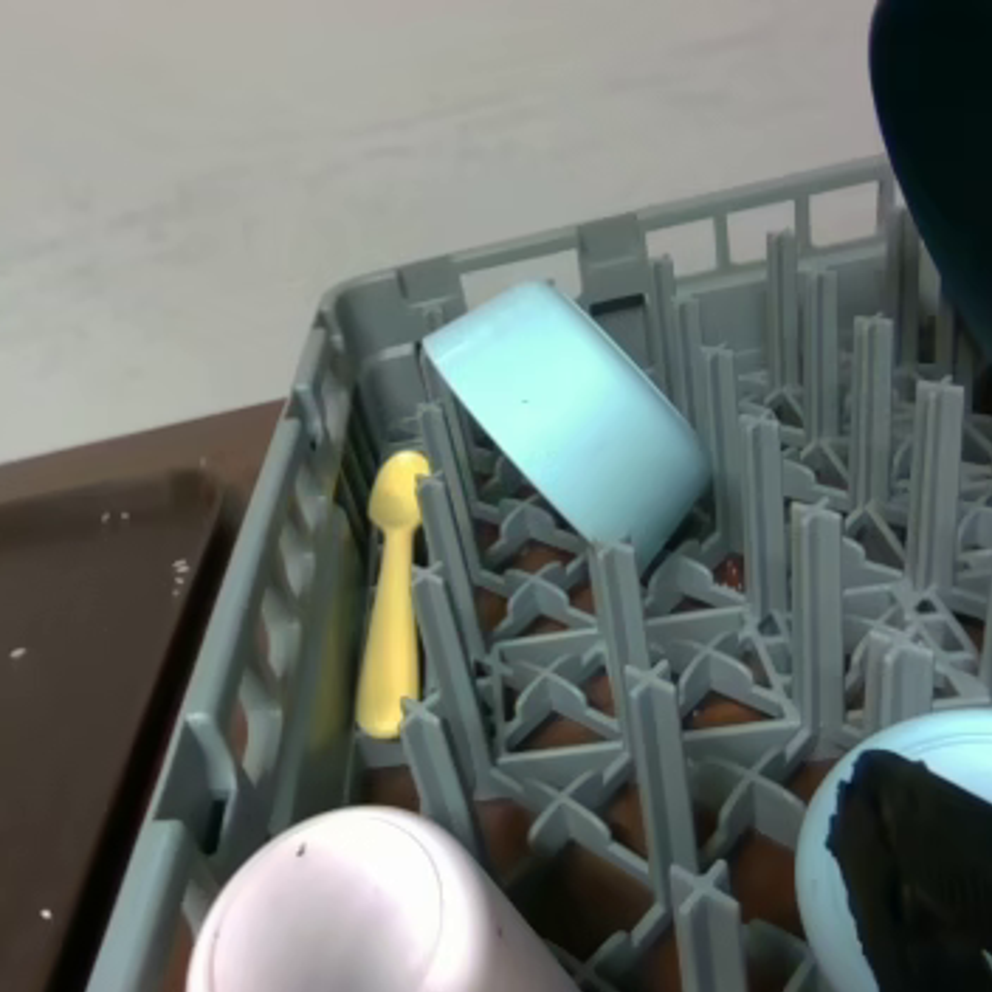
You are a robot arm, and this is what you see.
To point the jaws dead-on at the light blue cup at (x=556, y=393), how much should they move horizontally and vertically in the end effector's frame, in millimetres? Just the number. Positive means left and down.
-61, 22

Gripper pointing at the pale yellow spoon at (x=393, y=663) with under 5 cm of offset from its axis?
no

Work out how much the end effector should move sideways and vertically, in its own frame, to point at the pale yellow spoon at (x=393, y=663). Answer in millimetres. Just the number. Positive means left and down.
-7, 119

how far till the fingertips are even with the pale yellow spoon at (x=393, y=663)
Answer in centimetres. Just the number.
20.5

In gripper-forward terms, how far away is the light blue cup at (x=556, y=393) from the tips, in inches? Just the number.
8.6

